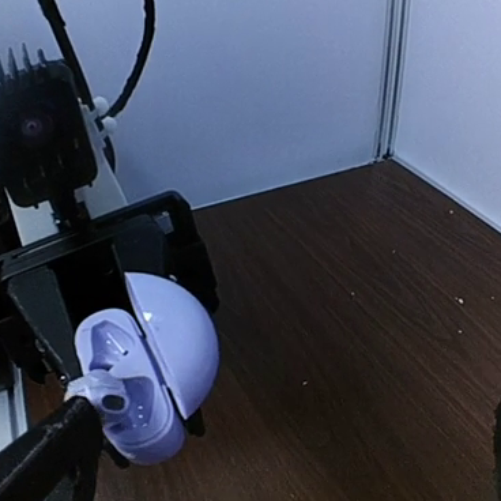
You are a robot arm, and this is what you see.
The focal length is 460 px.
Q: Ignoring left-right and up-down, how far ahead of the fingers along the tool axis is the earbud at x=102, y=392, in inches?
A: 0.4 in.
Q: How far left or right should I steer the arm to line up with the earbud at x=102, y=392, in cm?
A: Left: 4.9 cm.
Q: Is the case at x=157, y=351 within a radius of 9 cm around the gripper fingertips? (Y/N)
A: Y.
